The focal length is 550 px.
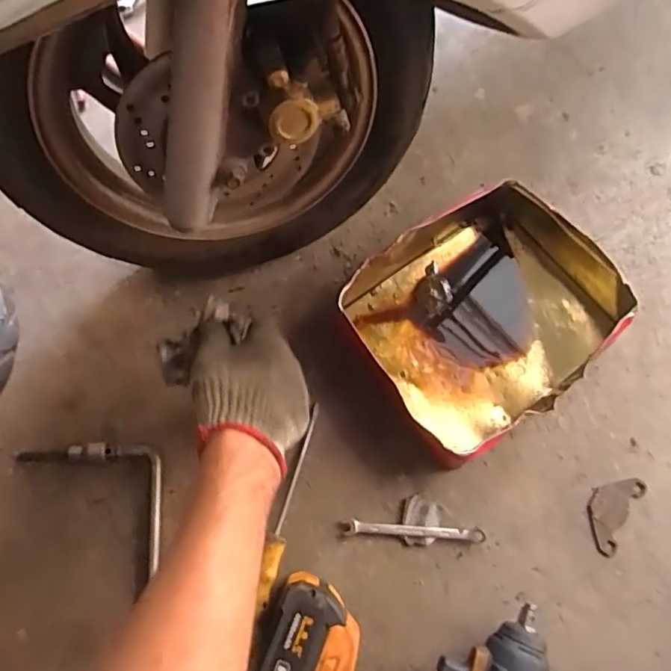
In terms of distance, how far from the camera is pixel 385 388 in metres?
0.59

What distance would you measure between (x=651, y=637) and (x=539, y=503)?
158mm

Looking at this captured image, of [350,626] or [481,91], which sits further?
[481,91]

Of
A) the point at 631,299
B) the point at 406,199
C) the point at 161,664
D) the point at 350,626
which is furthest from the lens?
the point at 406,199

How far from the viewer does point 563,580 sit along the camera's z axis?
0.54 m

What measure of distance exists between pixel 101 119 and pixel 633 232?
0.68 metres

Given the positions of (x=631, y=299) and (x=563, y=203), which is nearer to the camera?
(x=631, y=299)

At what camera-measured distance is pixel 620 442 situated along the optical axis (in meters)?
0.58

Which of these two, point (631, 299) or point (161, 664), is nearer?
point (161, 664)

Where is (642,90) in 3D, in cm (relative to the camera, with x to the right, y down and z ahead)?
(41.9, -33.4, 74.4)

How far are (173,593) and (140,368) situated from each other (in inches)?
13.47

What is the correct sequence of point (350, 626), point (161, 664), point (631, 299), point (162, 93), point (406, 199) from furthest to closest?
1. point (406, 199)
2. point (631, 299)
3. point (350, 626)
4. point (162, 93)
5. point (161, 664)

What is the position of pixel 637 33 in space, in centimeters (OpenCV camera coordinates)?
(43.0, -43.1, 77.8)

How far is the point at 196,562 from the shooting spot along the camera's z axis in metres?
0.29

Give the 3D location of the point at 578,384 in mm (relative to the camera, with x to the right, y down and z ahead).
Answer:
(268, 54, 601)

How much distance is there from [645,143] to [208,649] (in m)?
0.76

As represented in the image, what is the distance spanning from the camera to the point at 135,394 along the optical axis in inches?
22.81

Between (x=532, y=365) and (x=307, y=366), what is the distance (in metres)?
0.25

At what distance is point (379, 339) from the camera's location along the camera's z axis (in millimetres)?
604

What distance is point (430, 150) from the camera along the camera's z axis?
68.9 cm

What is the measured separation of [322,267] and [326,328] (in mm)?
74

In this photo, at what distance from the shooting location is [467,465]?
0.57m

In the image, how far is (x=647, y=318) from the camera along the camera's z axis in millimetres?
631
